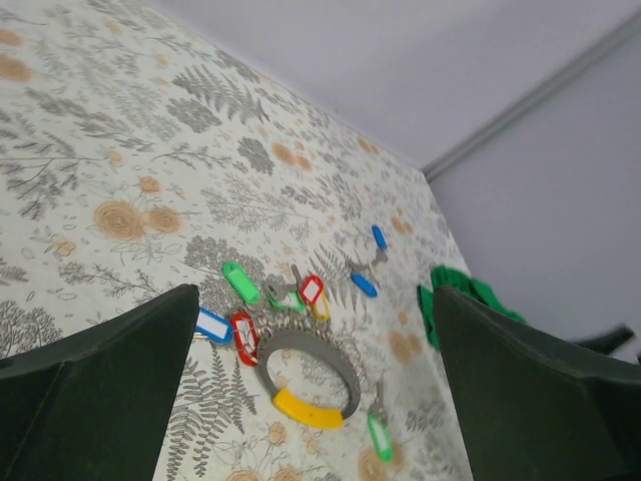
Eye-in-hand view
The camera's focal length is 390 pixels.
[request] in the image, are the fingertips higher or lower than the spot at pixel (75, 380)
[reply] higher
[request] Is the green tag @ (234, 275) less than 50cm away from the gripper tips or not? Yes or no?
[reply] yes
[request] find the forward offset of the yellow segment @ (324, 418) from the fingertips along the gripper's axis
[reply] about 2.6cm
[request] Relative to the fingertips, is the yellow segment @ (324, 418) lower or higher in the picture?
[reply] lower
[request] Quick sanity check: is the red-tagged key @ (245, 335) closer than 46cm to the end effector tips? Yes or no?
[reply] yes
